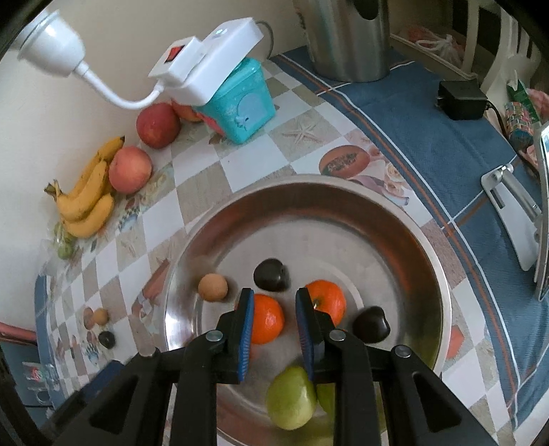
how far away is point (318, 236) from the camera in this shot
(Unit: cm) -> Approximately 18.4 centimetres
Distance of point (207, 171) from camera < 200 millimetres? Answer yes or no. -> No
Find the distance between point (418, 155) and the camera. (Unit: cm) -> Approximately 18.5 centimetres
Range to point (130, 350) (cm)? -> Approximately 20.1 centimetres
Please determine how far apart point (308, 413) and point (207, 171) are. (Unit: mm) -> Approximately 269 millimetres
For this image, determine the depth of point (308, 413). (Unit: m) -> Approximately 0.109 metres
